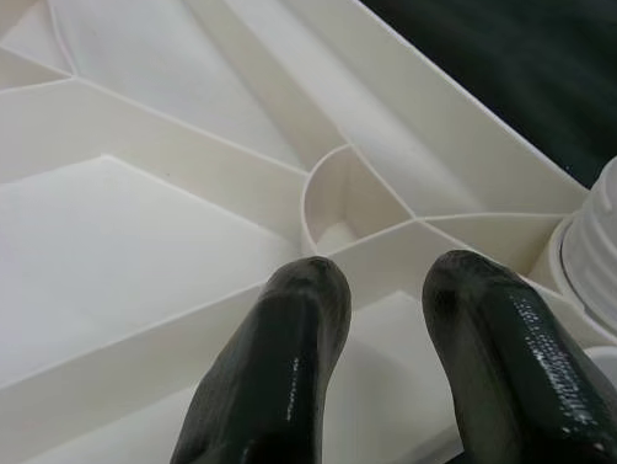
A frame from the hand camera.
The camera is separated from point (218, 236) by 16.3 centimeters.
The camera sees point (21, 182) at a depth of 17.5 centimeters.
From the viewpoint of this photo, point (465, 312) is 7.5 centimeters away.
